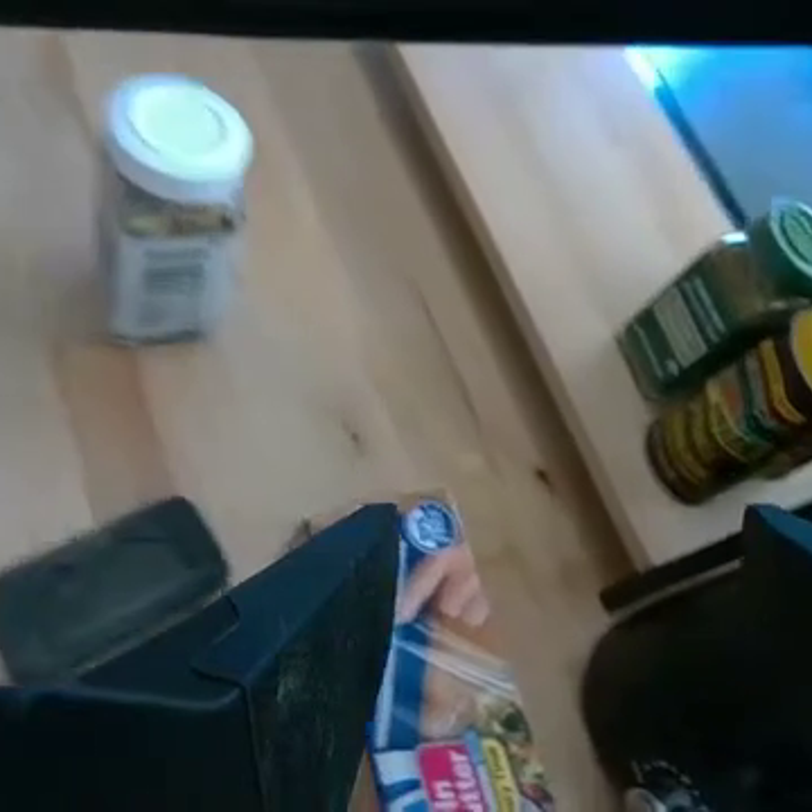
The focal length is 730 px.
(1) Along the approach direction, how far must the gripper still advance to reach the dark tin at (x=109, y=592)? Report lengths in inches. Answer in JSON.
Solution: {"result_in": 2.7}
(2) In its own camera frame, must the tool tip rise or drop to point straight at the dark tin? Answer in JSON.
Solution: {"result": "down"}
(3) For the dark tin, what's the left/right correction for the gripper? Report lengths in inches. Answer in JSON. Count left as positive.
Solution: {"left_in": 4.6}
